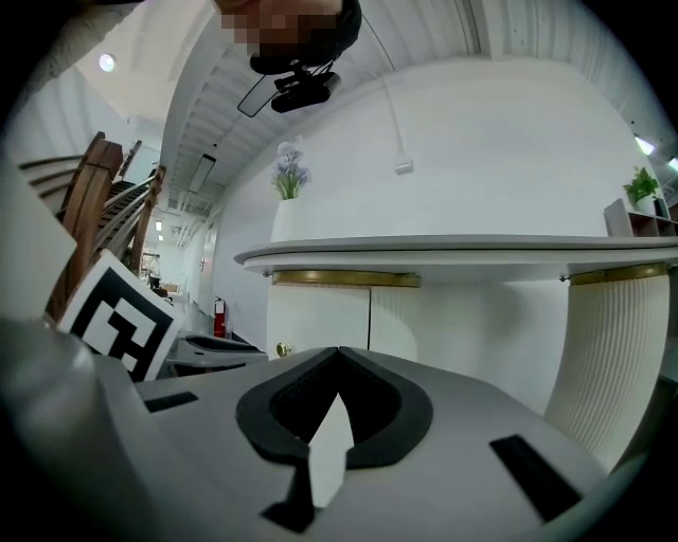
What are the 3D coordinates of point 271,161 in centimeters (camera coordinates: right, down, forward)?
(-78.0, -121.7, 154.8)

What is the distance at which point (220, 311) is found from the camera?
156.3 centimetres

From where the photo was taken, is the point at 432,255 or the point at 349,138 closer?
the point at 432,255

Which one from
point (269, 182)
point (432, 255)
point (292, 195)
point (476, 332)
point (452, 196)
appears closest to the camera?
point (432, 255)

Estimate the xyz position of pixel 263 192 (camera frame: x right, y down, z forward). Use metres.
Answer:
(-0.813, -0.805, 1.510)

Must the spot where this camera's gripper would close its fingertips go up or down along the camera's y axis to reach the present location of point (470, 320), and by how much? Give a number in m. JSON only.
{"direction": "down", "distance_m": 0.137}

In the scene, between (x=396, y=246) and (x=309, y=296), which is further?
(x=309, y=296)

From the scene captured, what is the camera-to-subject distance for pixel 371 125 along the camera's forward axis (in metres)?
0.859

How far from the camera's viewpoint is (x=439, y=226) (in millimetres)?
604

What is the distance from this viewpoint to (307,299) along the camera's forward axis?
0.260 m

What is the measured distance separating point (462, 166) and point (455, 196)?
0.551 feet

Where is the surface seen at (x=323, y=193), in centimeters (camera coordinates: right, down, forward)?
(-10.9, -49.4, 99.6)

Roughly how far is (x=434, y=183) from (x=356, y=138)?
0.658m

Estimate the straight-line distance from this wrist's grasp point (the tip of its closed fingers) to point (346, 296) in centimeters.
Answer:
14.2

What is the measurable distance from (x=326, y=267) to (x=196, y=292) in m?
4.120

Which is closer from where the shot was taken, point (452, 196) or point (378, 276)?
point (378, 276)

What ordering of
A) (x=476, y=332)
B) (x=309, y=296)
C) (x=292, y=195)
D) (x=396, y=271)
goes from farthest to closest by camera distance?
(x=476, y=332), (x=292, y=195), (x=309, y=296), (x=396, y=271)

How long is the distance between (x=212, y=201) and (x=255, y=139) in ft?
6.022

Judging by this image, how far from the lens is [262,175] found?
1615 millimetres

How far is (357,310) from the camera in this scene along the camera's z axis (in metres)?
0.244

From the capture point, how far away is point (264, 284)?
1251 mm

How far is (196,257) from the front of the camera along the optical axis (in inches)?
125.47

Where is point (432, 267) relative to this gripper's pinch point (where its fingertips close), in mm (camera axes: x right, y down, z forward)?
(115, -54, 66)

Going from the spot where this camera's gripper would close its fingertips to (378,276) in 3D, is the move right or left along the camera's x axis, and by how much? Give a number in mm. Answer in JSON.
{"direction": "right", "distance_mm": 66}

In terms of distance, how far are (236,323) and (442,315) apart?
1820 millimetres

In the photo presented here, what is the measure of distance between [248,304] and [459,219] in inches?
65.92

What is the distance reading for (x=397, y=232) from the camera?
2.306ft
